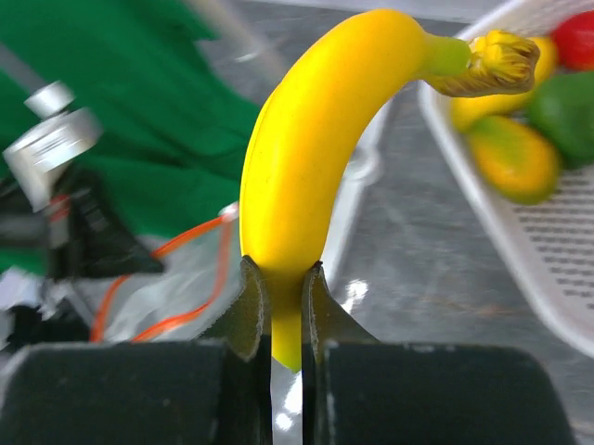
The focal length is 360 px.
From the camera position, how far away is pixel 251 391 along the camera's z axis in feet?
0.169

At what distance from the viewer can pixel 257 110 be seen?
619mm

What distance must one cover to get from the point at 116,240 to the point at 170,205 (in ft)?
0.765

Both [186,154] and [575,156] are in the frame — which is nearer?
[575,156]

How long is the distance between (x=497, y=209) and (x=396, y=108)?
0.209 meters

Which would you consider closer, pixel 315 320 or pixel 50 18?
pixel 315 320

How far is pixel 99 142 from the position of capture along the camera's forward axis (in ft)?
1.497

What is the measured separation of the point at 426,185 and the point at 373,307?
167mm

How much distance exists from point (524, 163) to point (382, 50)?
29.5 centimetres

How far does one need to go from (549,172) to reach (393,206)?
17.7 centimetres

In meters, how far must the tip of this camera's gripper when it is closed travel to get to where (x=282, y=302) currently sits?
0.046

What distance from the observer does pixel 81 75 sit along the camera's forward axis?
44.1 centimetres

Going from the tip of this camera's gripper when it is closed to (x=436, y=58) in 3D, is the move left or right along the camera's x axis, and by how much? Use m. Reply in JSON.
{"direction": "right", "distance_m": 0.060}

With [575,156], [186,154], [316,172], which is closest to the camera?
[316,172]

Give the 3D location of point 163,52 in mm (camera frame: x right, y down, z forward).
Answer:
(-185, -241, 507)

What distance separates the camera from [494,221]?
32.9 centimetres

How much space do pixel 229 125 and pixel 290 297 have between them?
52.8 cm

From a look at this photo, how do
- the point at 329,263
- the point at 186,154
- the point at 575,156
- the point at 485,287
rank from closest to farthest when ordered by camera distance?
1. the point at 575,156
2. the point at 485,287
3. the point at 329,263
4. the point at 186,154

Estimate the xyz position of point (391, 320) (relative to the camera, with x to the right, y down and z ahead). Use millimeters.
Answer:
(115, 117, 435)

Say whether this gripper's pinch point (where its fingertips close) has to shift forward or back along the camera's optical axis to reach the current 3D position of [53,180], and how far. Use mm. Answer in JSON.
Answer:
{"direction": "forward", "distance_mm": 132}

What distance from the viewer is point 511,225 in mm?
390

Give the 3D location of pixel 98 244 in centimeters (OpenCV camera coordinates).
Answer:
(-18.5, 2.0, 33.9)

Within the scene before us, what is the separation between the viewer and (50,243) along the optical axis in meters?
0.303

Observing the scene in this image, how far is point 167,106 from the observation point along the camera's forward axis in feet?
1.716

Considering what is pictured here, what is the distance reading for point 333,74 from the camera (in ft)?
0.387

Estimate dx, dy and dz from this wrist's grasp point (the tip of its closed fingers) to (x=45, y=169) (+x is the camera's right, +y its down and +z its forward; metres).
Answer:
(-0.186, -0.062, 0.121)

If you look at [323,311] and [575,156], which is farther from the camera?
[575,156]
